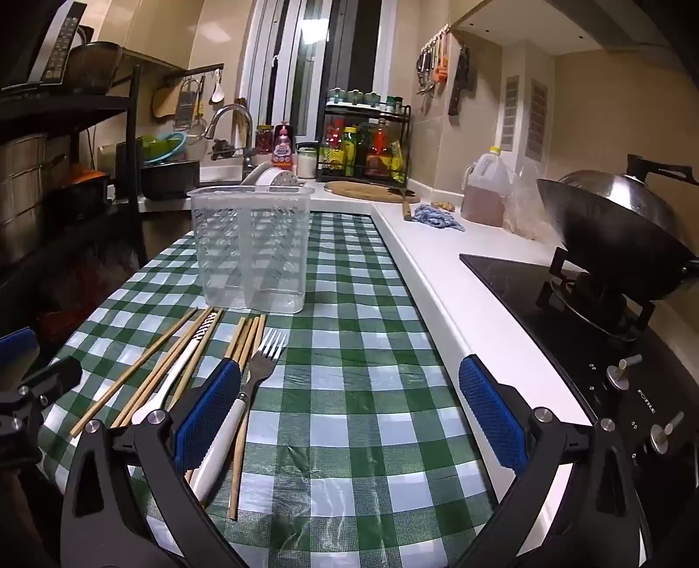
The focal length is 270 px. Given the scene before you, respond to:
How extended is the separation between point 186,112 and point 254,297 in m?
1.352

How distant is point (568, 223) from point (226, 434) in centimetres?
46.4

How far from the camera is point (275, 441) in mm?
180

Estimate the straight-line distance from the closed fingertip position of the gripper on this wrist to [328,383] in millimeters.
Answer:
127

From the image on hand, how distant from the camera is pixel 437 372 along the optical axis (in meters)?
0.264

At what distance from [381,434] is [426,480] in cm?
5.6

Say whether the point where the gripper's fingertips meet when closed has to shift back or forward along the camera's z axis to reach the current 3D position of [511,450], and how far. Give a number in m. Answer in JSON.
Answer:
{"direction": "back", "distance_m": 0.069}

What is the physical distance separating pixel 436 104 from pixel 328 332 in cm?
92.4

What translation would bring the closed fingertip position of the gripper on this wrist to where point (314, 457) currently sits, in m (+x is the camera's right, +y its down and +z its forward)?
(-0.028, 0.094, 0.044)

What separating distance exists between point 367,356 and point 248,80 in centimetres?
150.8

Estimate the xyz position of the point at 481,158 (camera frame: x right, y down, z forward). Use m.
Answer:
(0.399, -0.384, 0.673)

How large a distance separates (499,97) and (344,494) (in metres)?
1.119

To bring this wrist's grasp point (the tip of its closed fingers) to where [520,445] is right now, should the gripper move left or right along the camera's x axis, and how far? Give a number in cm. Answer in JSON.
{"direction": "right", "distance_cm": 4.9}

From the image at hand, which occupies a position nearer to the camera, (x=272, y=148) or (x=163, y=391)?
(x=163, y=391)

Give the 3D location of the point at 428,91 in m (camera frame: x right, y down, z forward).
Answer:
(0.314, -0.773, 0.826)

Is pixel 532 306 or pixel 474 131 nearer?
pixel 532 306

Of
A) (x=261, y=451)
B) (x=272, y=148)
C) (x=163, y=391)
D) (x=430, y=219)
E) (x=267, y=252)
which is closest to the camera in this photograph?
(x=261, y=451)

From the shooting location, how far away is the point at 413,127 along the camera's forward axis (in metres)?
1.020

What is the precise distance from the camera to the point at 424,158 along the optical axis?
92.6 centimetres

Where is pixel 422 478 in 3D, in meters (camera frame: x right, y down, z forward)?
(0.055, 0.146, 0.160)

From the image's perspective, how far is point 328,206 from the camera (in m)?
0.767

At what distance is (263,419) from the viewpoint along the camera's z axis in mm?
197

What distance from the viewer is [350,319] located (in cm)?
33.7

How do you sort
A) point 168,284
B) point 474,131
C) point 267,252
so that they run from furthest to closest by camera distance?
point 474,131, point 168,284, point 267,252

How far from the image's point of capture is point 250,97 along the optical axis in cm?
111.0

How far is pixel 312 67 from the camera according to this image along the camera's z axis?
3.419 ft
